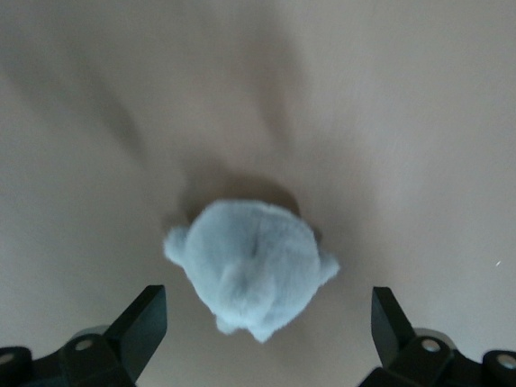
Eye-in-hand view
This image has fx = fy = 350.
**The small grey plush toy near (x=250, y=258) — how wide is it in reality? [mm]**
approximately 82mm

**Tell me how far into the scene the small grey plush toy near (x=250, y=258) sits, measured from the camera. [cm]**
approximately 20.8cm

